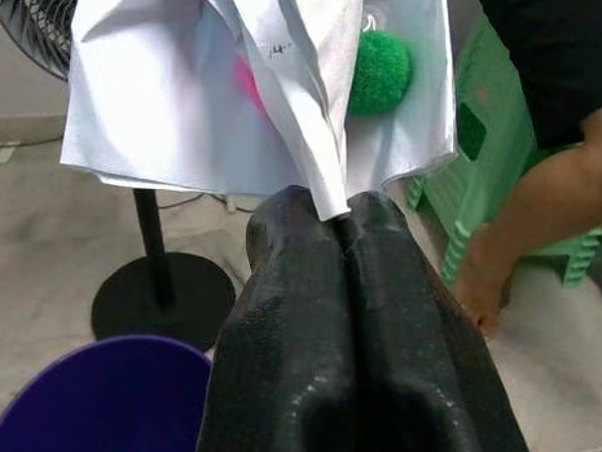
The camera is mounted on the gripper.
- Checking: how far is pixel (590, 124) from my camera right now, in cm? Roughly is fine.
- 74 cm.
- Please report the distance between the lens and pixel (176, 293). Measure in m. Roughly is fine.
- It's about 1.06 m away.
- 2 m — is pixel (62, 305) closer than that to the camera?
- yep
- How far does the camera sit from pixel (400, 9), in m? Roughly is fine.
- The depth is 0.12 m.
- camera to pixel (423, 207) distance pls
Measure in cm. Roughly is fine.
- Close to 133 cm.
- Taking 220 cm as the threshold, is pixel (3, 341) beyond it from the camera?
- nope
